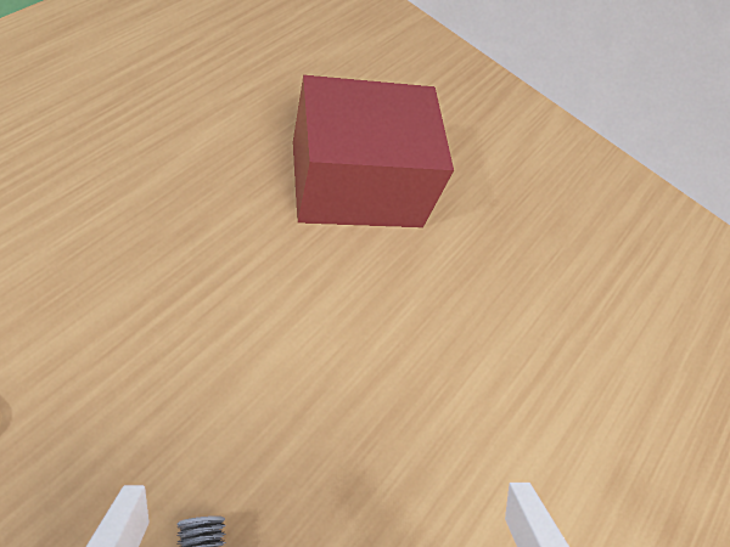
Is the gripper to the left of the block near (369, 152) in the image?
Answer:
Yes.
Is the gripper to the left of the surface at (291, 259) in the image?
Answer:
No.
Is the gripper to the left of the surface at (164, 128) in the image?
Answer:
No.
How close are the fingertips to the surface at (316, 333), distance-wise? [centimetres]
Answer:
Around 14.5 centimetres.
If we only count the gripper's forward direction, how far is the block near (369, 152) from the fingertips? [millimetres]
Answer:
Around 170 millimetres.
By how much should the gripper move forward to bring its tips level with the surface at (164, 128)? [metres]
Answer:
Around 0.230 metres.
